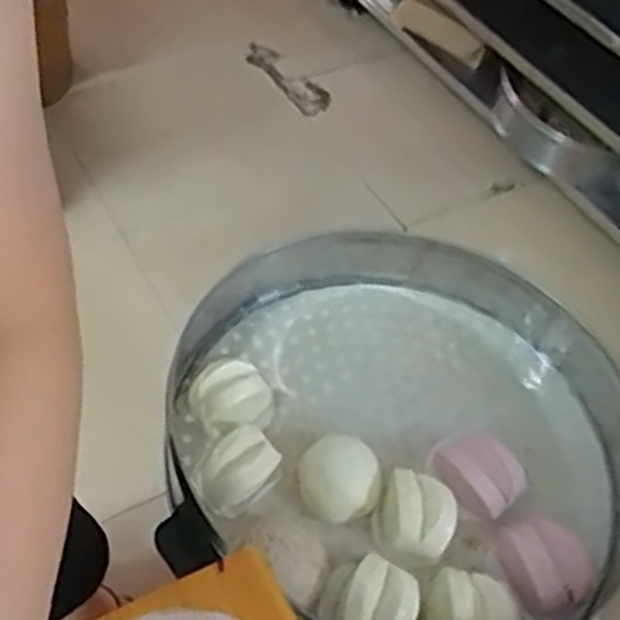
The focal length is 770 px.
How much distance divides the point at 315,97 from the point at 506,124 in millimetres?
552

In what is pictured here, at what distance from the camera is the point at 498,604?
74.0 centimetres

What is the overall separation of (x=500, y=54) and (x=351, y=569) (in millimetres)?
1474

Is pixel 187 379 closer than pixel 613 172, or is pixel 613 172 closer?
pixel 187 379

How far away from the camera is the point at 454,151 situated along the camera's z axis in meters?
2.066

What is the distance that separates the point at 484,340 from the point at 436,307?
3.12 inches

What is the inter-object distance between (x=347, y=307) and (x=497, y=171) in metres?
1.139

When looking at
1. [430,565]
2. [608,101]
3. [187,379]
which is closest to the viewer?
[430,565]

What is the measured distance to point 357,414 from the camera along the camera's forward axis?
922 millimetres

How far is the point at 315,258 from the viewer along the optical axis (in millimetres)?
1031

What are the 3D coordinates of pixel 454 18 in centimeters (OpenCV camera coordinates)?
(37.0, -76.3, 202.0)

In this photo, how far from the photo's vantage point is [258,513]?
0.821m

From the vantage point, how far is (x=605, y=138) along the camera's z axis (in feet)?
5.622

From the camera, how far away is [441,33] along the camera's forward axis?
6.859 ft

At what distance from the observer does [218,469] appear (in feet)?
2.659

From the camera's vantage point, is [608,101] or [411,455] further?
[608,101]

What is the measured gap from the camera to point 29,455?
0.344 m

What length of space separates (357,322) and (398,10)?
4.888 feet

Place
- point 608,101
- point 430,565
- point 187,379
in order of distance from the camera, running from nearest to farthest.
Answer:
point 430,565 → point 187,379 → point 608,101

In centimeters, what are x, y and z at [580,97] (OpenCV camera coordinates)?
(58.7, -46.9, 173.2)

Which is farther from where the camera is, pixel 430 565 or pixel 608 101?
pixel 608 101

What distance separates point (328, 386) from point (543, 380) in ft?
0.881

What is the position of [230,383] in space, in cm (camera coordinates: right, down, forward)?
(-9.1, 8.1, 86.5)
